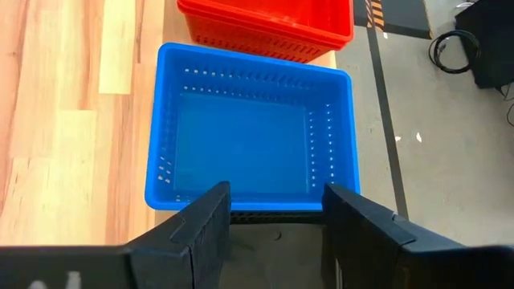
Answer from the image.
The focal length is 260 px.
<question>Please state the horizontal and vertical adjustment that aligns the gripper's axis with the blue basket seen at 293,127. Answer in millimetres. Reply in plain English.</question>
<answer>The in-plane displacement from the gripper axis to the blue basket seen at 293,127 amounts to 29mm to the right and 22mm down.</answer>
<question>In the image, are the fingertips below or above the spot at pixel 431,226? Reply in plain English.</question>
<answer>The fingertips appear above the spot at pixel 431,226 in the image.</answer>
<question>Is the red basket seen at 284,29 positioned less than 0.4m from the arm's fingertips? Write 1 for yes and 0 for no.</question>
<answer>1</answer>
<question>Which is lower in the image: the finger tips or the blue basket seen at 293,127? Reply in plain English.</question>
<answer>The finger tips are lower in the image.</answer>
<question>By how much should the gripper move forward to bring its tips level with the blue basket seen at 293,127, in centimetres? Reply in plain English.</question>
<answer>Along the gripper's pointing direction, the blue basket seen at 293,127 lies ahead of the fingertips by 16.7cm.</answer>
